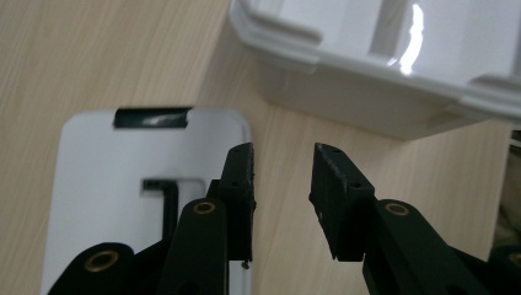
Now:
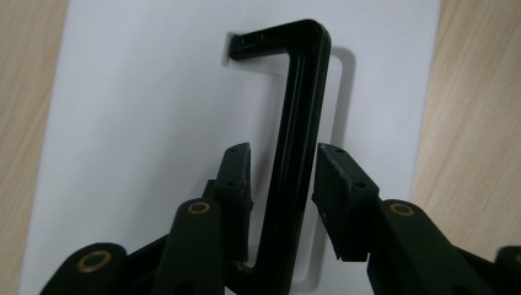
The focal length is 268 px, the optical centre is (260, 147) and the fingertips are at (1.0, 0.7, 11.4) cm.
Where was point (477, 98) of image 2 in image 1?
[287, 186]
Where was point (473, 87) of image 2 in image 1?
[284, 181]
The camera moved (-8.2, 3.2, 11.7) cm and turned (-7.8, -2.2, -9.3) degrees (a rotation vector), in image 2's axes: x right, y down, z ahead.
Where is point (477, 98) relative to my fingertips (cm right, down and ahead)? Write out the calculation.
In image 1: (287, 186)
Lens distortion: small
With the camera's turn undone = (287, 186) rotated by (7.8, 2.2, 9.3) degrees = (293, 154)
Parallax in x = 293 - 477 = -184 px
Pixels from centre = 293 - 260 = 33 px
Depth = (focal length * move right - pixels from centre * move ahead) / parallax = (268 * (-8.2) - 33 * 11.7) / (-184) = (-2197.6 - 386.1) / (-184) = -2583.7 / (-184) = 14.0 cm
Right of the camera: about 11.5 cm
Down from the camera: about -2.6 cm
From the fingertips = (right, down, depth) - fingertips = (11.5, -2.6, 14.0) - (1.0, 0.7, 11.4) = (10.5, -3.3, 2.6) cm
Would closing now pinch that exact spot? no
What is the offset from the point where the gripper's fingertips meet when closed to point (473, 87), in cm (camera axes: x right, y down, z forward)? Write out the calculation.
In image 1: (284, 181)
Lens distortion: small
With the camera's turn undone = (284, 181) rotated by (7.8, 2.2, 9.3) degrees = (291, 149)
Parallax in x = 291 - 473 = -182 px
Pixels from centre = 291 - 260 = 31 px
Depth = (focal length * move right - pixels from centre * move ahead) / parallax = (268 * (-8.2) - 31 * 11.7) / (-182) = (-2197.6 - 362.7) / (-182) = -2560.3 / (-182) = 14.1 cm
Right of the camera: about 11.4 cm
Down from the camera: about -3.2 cm
From the fingertips = (right, down, depth) - fingertips = (11.4, -3.2, 14.1) - (1.0, 0.7, 11.4) = (10.4, -3.9, 2.7) cm
Would closing now pinch that exact spot? no
